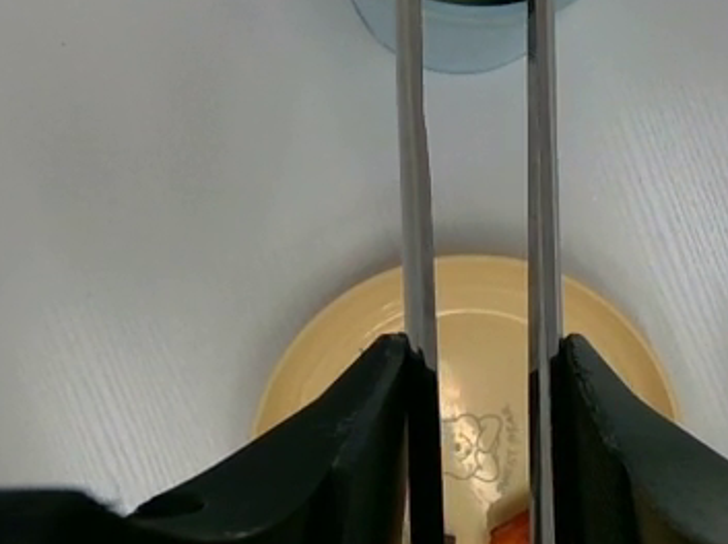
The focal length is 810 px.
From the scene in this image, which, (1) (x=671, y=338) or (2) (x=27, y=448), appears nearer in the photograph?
(1) (x=671, y=338)

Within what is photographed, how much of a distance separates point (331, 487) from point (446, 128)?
305 millimetres

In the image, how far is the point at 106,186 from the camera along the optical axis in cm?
38.8

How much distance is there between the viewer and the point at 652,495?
73 millimetres

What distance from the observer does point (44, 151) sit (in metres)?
0.388

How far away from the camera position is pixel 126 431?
0.404 m

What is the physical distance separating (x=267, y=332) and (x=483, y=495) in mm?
131

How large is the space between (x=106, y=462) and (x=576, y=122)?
276 mm

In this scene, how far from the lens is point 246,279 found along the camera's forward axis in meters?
0.389

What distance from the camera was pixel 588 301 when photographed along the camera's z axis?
35.5 cm

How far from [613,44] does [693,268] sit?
0.373 ft

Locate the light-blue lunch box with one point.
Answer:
(467, 40)

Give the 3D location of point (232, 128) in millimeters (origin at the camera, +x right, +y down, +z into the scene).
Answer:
(-59, -66, 379)

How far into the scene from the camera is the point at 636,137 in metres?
0.364

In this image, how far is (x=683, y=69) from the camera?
0.358 metres

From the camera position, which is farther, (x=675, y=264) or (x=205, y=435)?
(x=205, y=435)

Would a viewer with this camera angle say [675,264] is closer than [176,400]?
Yes

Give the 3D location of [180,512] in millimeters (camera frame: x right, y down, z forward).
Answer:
(-16, 22, 76)
